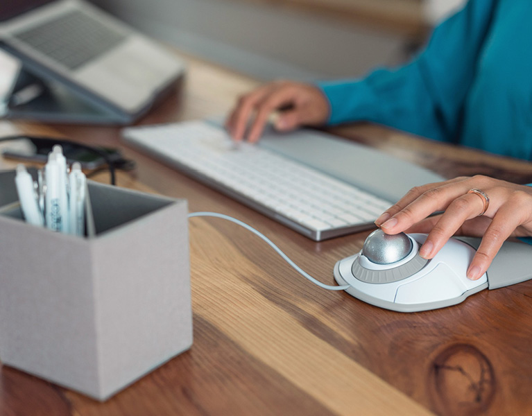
What's the depth of the white pen at (62, 186) in this frame?
0.579 m.

What's the depth of point (481, 295) in this frame?
0.660 m.

What's the depth of the white keyboard at (262, 179) in this frame?
0.857 m.

